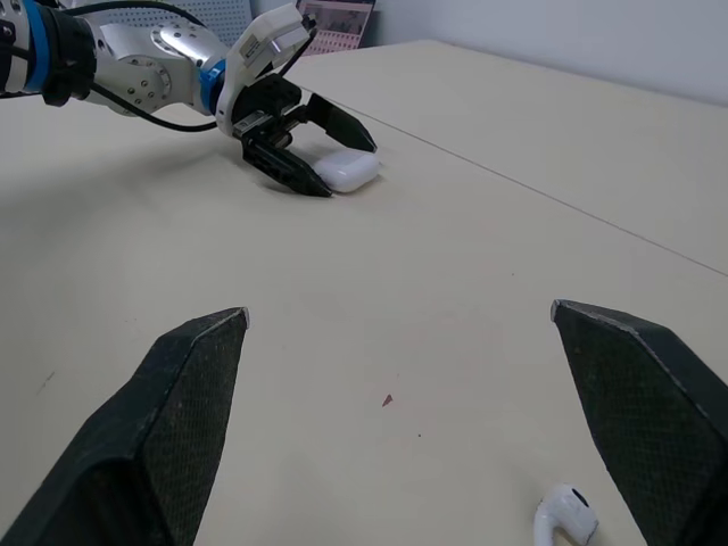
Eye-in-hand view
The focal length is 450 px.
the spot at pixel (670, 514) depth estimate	0.065 m
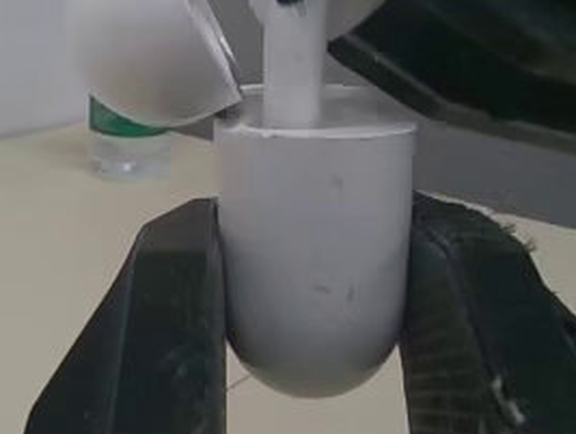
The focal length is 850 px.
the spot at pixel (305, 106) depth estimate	0.080 m
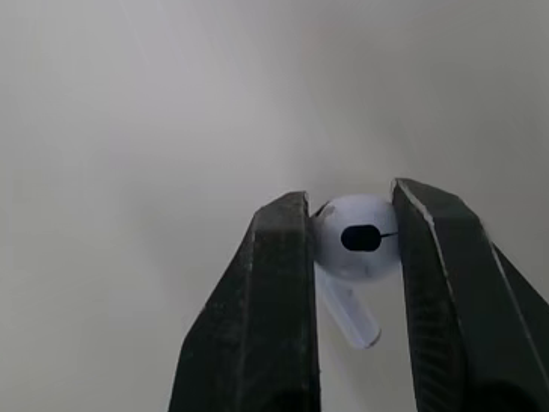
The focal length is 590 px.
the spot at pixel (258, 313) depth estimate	0.070 m
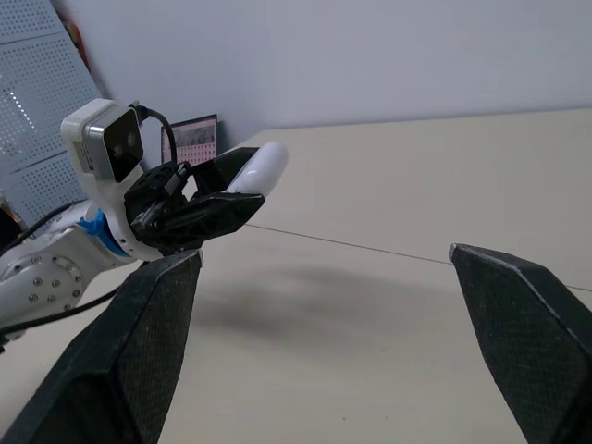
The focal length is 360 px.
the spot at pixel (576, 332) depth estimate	0.059 m
